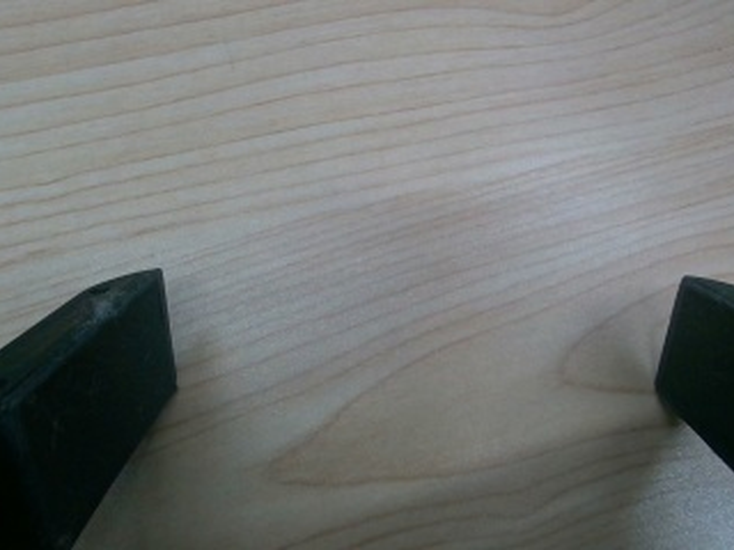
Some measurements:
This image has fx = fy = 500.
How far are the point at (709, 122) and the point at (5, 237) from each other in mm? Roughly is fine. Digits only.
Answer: 169
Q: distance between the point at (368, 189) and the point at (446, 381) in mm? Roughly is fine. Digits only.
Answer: 47
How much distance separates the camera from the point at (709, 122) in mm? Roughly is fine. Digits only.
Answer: 123
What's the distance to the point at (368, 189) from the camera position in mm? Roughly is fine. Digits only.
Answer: 115
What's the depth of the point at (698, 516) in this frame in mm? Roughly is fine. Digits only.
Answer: 86
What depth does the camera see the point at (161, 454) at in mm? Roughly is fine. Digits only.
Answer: 91
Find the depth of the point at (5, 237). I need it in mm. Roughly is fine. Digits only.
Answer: 110
